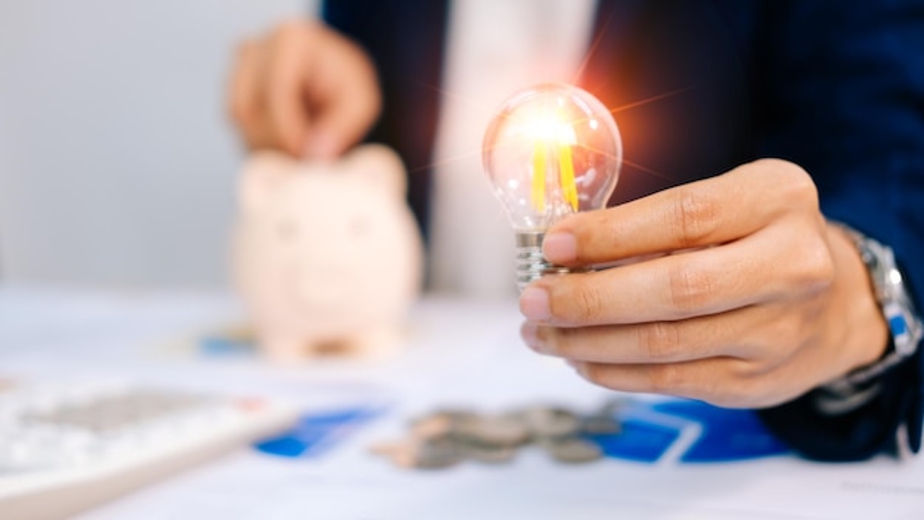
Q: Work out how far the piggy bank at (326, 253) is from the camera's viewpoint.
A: 624 millimeters.
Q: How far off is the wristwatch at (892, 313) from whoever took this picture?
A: 437 millimeters.
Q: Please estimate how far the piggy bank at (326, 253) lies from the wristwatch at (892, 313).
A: 299 millimeters.
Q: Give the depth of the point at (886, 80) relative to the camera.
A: 519 millimeters.
